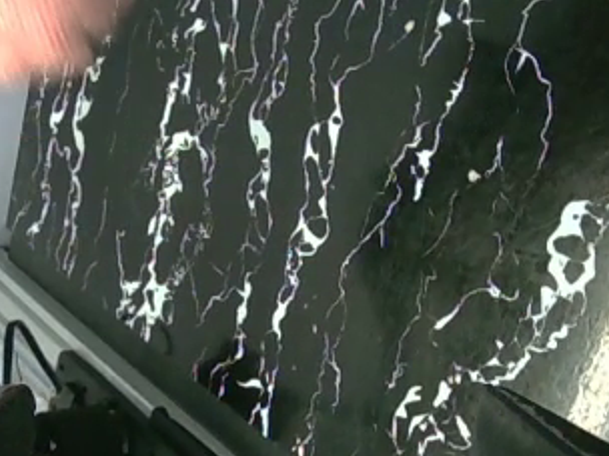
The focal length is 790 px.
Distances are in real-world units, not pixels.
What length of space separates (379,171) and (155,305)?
0.729ft

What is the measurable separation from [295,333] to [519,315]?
0.149 meters

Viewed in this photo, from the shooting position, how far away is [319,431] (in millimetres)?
455

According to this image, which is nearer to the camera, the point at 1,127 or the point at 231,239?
the point at 231,239

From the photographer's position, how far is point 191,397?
542 millimetres

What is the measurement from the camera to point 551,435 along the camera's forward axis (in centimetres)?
11.4

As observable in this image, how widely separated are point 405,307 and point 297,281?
0.265 feet

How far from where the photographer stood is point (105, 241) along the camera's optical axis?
62.3 centimetres

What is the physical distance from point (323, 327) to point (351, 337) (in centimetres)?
2.2

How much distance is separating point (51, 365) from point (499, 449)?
609 millimetres

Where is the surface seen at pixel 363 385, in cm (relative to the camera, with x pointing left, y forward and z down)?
(-3.3, 43.5, 8.8)

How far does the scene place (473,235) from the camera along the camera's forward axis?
39.2cm

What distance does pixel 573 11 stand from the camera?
1.194 feet

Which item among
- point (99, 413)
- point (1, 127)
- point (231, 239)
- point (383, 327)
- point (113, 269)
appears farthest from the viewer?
point (1, 127)

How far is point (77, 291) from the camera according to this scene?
652 millimetres

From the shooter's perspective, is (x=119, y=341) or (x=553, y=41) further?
(x=119, y=341)

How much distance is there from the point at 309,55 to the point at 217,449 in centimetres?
26.5

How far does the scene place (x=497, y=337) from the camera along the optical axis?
14.95 inches

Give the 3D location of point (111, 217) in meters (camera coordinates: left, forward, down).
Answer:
(0.153, 0.617, -0.008)

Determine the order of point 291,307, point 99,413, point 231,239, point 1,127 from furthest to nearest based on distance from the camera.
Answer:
1. point 1,127
2. point 99,413
3. point 231,239
4. point 291,307

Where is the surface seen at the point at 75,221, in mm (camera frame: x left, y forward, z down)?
(194, 657, -5)

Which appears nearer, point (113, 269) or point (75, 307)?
point (113, 269)

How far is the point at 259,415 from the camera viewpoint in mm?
492
